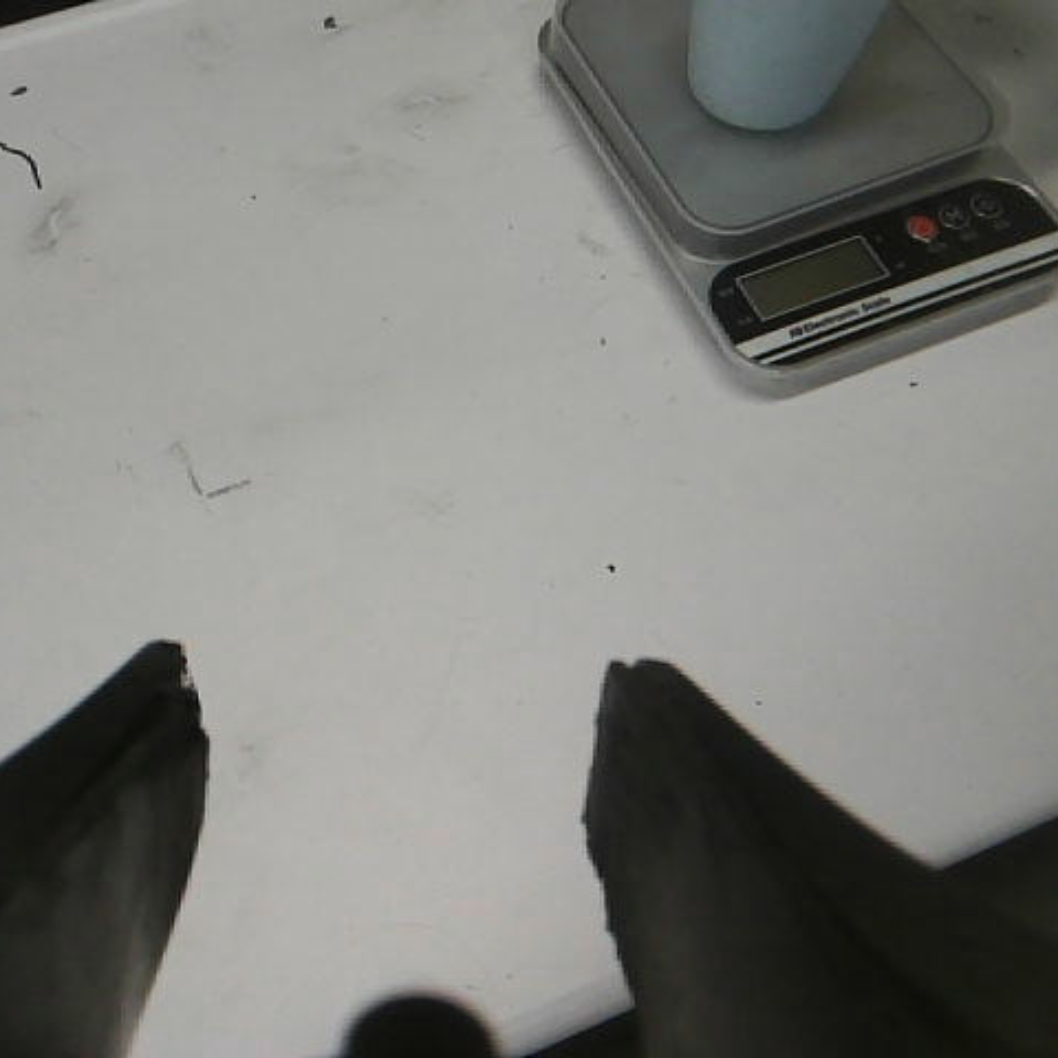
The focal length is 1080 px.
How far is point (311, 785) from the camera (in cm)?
34.8
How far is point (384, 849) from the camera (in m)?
0.338
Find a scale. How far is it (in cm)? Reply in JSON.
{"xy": [858, 236], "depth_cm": 41.6}
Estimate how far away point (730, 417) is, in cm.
40.6
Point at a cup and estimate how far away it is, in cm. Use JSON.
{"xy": [770, 60], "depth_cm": 38.5}
